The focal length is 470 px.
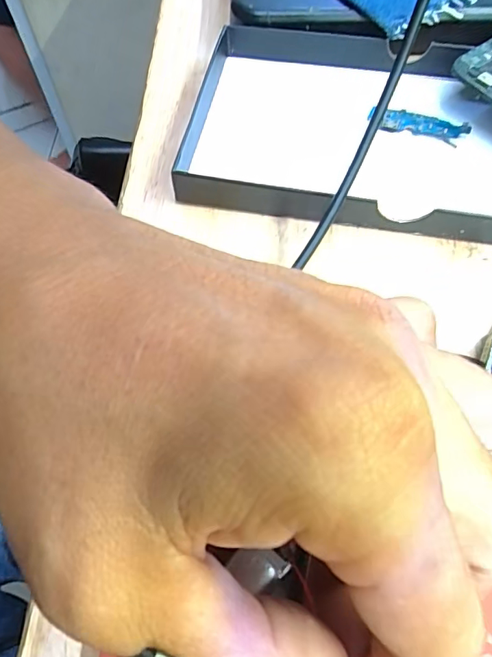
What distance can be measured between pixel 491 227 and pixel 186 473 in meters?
0.156

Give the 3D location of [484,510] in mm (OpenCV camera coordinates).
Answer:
(45, 34, 89)

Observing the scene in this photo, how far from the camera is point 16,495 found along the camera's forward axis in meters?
0.075

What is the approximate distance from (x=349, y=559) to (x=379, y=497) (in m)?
0.011

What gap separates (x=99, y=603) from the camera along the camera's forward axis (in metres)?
0.071

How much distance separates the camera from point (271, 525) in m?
0.065

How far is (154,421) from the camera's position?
0.067m

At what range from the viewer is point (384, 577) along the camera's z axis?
6.5 cm

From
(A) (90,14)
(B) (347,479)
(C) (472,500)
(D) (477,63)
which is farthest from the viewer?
(A) (90,14)

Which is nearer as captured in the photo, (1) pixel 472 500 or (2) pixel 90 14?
(1) pixel 472 500

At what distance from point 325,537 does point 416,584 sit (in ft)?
0.053

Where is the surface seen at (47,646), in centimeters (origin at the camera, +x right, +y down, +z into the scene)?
(-5.2, 8.3, 12.4)

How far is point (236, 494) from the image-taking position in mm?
63

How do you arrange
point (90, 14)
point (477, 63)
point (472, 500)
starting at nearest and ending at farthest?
1. point (472, 500)
2. point (477, 63)
3. point (90, 14)

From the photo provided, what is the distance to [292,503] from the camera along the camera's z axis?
0.198 ft

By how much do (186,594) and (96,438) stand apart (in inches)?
1.17

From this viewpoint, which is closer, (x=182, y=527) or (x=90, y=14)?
(x=182, y=527)

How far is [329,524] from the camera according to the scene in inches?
2.40

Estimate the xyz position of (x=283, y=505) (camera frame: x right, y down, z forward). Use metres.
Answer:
(0.005, 0.023, 0.061)

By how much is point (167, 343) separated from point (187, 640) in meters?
0.049

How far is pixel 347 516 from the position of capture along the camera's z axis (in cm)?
6.0
